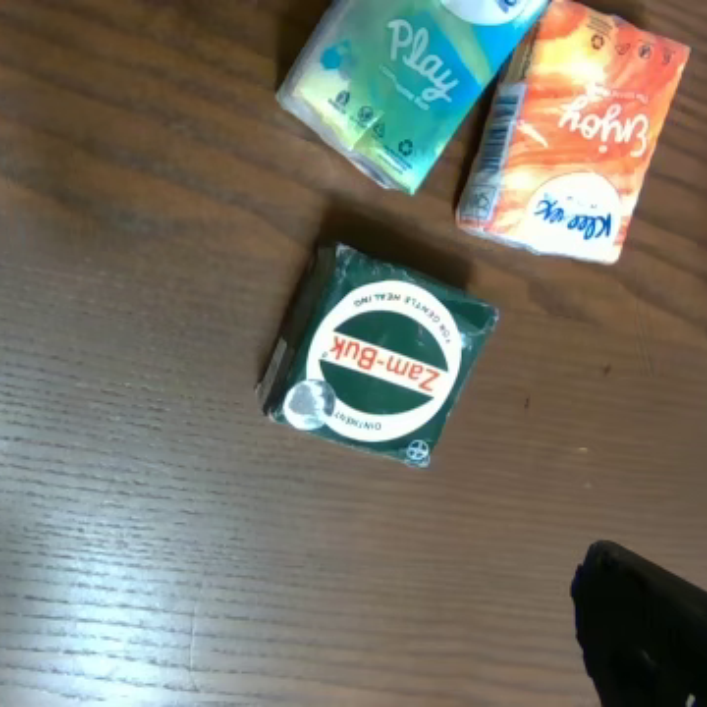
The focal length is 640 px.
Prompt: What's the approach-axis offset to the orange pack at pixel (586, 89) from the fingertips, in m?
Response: Something like 0.146 meters.

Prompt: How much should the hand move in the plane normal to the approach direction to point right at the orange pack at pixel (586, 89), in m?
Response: You'd move 0.103 meters right and 0.060 meters up.

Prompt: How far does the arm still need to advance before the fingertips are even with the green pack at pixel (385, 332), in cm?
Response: About 11.7 centimeters, forward only.

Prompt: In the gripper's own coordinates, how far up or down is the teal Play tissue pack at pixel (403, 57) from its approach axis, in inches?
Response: Move 2.7 inches up.

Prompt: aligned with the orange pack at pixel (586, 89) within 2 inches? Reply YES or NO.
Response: NO

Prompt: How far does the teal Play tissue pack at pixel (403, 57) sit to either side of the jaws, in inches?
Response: 1.6 inches right.

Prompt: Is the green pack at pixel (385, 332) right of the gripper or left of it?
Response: Should be right.

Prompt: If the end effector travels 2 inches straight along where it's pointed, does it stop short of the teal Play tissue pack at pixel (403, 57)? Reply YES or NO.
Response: YES

